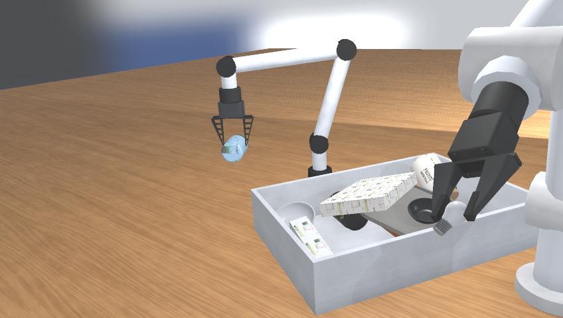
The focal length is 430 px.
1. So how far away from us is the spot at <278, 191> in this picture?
1181 millimetres.
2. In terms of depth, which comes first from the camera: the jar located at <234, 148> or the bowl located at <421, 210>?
The bowl.
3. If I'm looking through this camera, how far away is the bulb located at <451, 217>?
447 millimetres.
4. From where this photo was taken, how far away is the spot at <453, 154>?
504 millimetres.
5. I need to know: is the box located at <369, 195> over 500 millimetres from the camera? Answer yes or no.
Yes.
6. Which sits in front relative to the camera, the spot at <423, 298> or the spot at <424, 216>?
The spot at <423, 298>.
